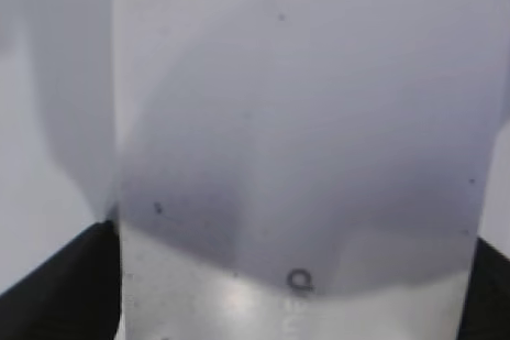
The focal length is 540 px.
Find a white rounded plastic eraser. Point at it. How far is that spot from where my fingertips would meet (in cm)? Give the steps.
Where the fingertips would meet: at (272, 254), depth ≈ 12.1 cm
White rounded plastic eraser: at (309, 118), depth ≈ 8.8 cm
Forward = object depth − fingertip depth = 8.8 − 12.1 = -3.3 cm
Right of the fingertips ≈ 0.6 cm
Down from the fingertips ≈ -2.9 cm
Total distance = √(forward² + right² + down²) = √((-3.3)² + 0.6² + (-2.9)²) = 4.4 cm
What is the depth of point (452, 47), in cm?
8.6
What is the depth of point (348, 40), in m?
0.086
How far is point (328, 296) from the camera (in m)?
0.097
